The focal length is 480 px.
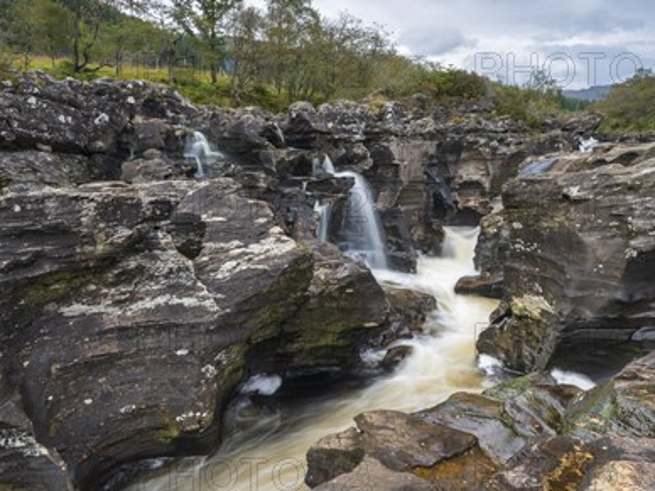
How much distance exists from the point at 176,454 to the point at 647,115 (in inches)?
3081

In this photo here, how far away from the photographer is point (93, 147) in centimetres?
1643

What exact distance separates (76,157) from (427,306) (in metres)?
13.0

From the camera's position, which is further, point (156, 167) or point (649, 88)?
point (649, 88)

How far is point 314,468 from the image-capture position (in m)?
7.79

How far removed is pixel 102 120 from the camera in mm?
17073

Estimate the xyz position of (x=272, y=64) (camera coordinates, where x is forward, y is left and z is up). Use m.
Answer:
(49.36, 5.71, 18.41)

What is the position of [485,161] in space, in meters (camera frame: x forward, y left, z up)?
(33.61, -10.62, 5.73)

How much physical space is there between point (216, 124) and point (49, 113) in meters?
8.44

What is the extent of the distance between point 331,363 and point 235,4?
146ft

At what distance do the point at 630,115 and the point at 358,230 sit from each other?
216ft

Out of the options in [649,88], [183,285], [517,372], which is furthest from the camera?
[649,88]

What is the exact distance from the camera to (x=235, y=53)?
48237mm

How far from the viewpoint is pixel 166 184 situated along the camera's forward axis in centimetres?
1036

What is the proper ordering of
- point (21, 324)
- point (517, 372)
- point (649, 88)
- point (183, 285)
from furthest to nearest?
1. point (649, 88)
2. point (517, 372)
3. point (183, 285)
4. point (21, 324)

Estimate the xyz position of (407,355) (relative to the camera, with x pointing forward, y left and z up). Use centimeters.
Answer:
(1370, -221, -308)

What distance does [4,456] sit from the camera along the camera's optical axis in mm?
6665

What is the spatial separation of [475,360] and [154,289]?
30.1 ft

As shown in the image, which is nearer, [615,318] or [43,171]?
[615,318]

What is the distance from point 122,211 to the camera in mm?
8177

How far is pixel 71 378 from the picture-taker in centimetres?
761

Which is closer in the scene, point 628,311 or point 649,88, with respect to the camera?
point 628,311

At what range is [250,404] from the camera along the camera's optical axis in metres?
11.2
